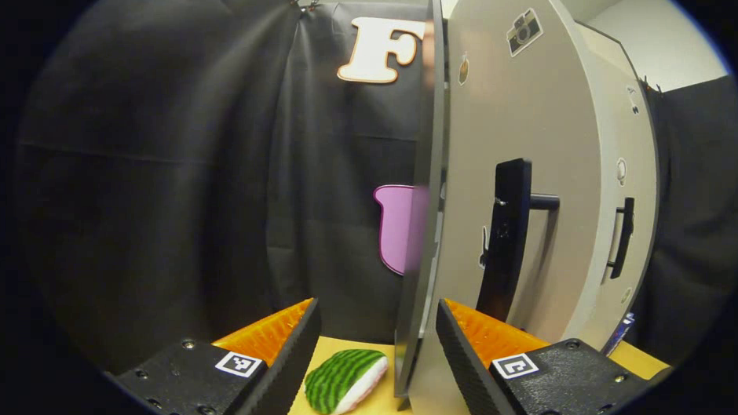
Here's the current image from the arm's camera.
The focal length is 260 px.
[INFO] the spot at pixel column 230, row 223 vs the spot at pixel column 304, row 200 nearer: spot at pixel column 230, row 223
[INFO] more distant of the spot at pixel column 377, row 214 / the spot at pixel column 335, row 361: spot at pixel column 377, row 214
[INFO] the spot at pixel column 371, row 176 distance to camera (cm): 67.3
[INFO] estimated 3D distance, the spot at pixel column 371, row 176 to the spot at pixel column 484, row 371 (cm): 63.0
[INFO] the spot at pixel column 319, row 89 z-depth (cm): 65.3
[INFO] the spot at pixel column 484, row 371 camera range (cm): 6.5
